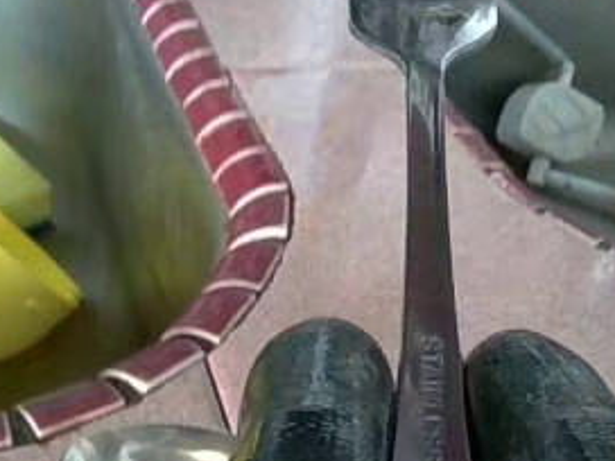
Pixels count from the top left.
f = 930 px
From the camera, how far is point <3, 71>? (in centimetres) 45.0 centimeters.
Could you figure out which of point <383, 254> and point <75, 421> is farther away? Point <383, 254>.
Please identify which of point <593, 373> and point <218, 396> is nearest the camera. Point <593, 373>.
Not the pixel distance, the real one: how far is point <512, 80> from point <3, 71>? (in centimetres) 29.4 centimeters.
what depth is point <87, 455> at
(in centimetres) 16.5 centimeters.
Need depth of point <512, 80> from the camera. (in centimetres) 56.2 centimeters.
